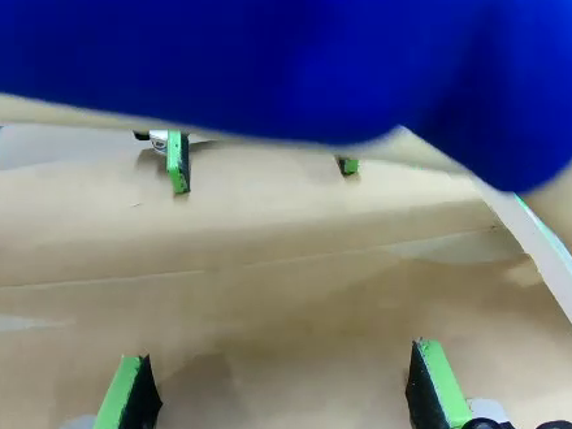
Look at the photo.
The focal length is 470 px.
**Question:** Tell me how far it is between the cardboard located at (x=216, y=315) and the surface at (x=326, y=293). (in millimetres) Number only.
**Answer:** 47

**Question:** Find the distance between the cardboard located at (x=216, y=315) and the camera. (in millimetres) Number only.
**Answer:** 187

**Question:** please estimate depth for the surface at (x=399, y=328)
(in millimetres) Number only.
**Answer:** 177

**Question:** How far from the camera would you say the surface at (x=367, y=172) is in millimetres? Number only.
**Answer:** 267

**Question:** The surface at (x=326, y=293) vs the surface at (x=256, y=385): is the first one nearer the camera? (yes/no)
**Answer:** No.

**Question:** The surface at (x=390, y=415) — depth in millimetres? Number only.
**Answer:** 147

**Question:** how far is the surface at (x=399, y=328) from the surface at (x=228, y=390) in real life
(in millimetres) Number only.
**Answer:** 70

